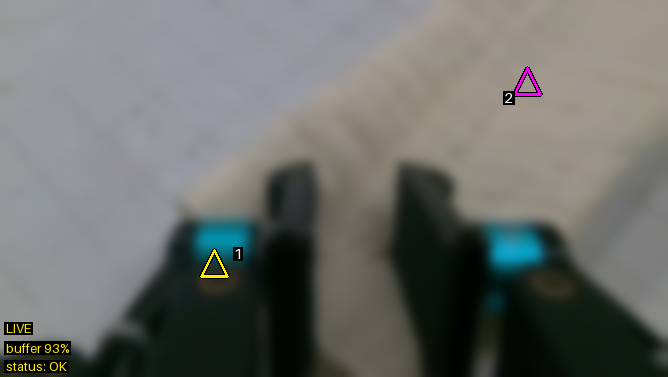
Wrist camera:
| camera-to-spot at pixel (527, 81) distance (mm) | 139 |
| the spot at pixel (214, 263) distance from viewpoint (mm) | 73 |
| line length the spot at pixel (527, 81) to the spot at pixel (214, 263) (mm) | 106 |
